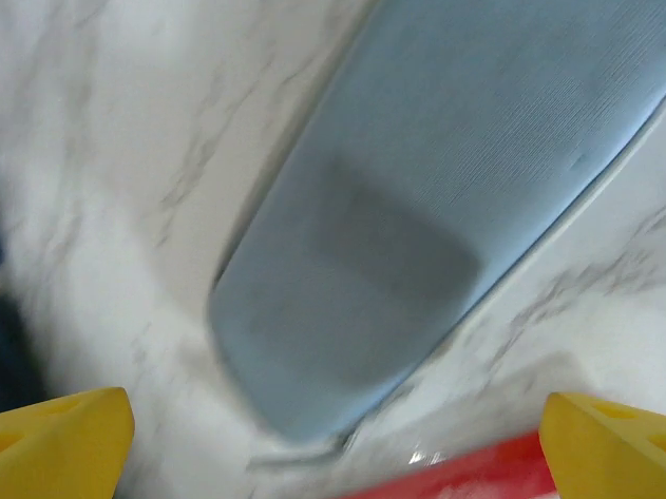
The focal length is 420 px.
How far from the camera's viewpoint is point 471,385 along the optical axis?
0.464 ft

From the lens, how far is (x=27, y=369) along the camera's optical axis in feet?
1.024

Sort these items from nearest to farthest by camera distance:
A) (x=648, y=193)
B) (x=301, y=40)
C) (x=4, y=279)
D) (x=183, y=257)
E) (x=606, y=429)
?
(x=606, y=429), (x=648, y=193), (x=301, y=40), (x=183, y=257), (x=4, y=279)

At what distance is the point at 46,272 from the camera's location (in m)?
0.291

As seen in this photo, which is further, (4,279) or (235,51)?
(4,279)

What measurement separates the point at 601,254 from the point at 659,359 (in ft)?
0.105

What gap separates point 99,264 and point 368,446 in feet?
0.641

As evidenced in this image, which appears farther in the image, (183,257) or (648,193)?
(183,257)

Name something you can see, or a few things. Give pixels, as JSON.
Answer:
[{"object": "pencil case", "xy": [419, 207]}]

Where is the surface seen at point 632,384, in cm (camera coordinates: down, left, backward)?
(3.9, -8.6, -11.7)

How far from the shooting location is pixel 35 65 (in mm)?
277

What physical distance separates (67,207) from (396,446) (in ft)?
0.820

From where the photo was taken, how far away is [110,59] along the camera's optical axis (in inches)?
9.19

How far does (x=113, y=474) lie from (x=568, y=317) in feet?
0.416

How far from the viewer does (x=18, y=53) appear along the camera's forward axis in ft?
0.939

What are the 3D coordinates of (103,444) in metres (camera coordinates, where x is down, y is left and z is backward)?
(0.040, 0.047, -0.084)

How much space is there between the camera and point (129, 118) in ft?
0.750

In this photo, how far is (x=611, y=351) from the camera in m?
0.119
